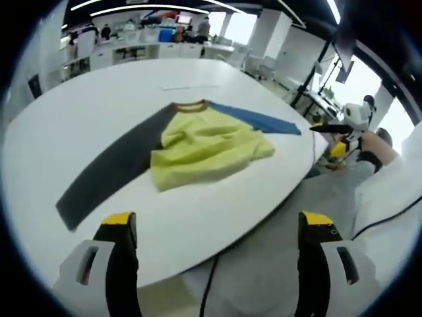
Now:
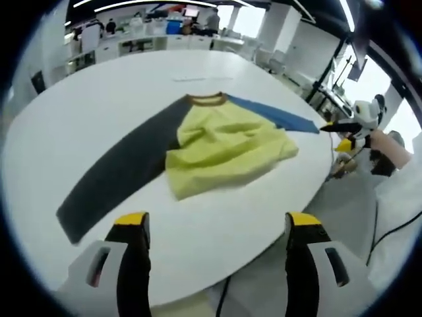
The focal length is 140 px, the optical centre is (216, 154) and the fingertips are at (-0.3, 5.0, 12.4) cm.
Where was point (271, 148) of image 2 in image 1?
[246, 149]
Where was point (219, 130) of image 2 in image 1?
[199, 133]
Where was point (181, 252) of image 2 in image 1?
[162, 236]
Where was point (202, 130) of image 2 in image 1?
[183, 133]
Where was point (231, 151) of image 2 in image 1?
[208, 151]
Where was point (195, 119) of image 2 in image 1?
[178, 124]
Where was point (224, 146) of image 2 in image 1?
[201, 147]
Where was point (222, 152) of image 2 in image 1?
[199, 151]
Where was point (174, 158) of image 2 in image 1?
[157, 157]
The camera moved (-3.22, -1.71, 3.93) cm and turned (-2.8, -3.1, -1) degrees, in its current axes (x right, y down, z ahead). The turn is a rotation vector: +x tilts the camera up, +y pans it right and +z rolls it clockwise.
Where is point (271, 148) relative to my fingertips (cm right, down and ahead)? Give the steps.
Match in image 1: (246, 149)
Lens distortion: too large to triangulate
Depth: about 31.9 cm
Right of the camera: about 13.2 cm
Down from the camera: about -1.4 cm
From the fingertips = (right, down, depth) - fingertips = (13.2, -1.4, 31.9) - (-0.3, 5.0, 12.4) = (13.5, -6.4, 19.5) cm
Is that point where the fingertips would close? no
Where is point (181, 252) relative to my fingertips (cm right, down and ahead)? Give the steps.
Match in image 1: (162, 236)
Lens distortion: too large to triangulate
Depth: about 16.7 cm
Right of the camera: about -5.3 cm
Down from the camera: about 14.5 cm
From the fingertips = (right, down, depth) - fingertips = (-5.3, 14.5, 16.7) - (-0.3, 5.0, 12.4) = (-5.0, 9.5, 4.3) cm
Is that point where the fingertips would close? no
